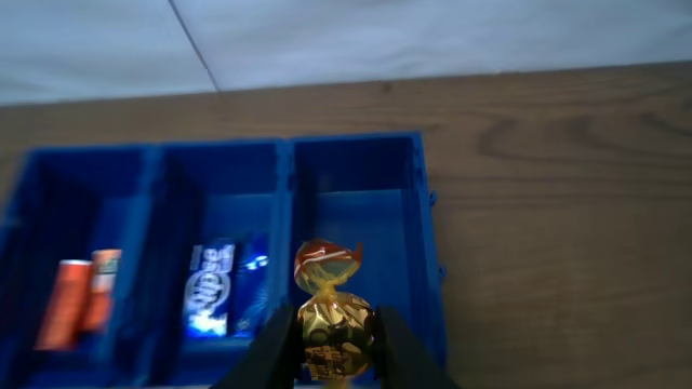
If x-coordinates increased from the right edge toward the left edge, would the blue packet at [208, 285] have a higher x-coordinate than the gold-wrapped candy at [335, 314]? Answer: Yes.
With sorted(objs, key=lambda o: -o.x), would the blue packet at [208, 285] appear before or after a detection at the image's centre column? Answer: After.
